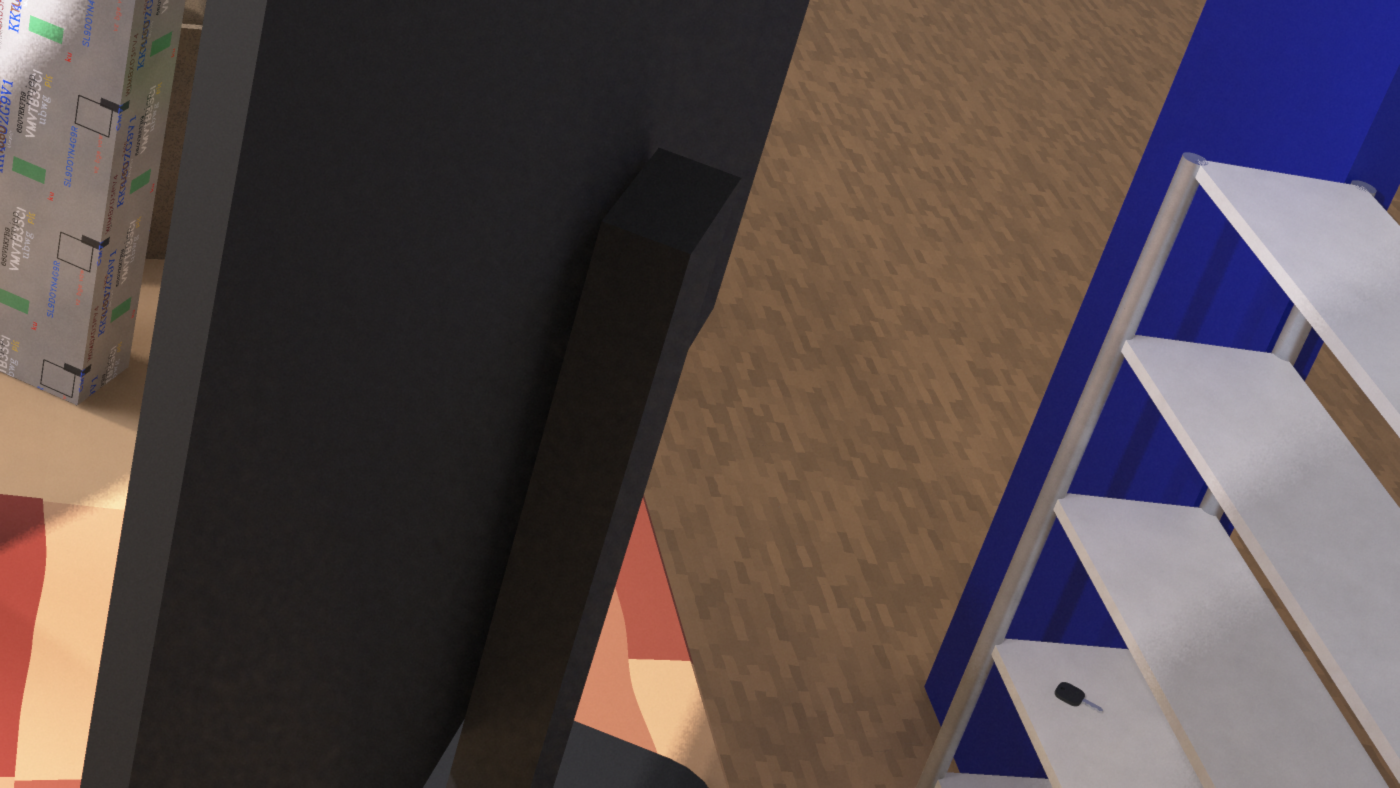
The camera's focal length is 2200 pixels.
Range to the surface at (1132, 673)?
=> Approximately 2.0 meters.
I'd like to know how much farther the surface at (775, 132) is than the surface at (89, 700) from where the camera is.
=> Approximately 3.0 meters.
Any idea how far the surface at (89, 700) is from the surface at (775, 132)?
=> Approximately 3.0 meters.
